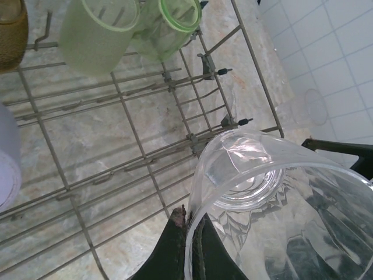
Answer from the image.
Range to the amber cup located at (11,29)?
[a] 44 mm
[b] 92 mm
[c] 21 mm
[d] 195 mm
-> d
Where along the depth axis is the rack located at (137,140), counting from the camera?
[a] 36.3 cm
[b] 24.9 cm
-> a
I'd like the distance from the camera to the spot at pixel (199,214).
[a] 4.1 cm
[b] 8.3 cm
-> b
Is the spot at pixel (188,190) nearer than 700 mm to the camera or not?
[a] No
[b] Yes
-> b
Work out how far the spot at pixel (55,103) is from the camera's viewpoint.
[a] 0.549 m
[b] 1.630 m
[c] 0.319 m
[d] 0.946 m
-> c
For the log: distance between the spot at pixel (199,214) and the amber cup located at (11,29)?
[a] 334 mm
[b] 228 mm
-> b
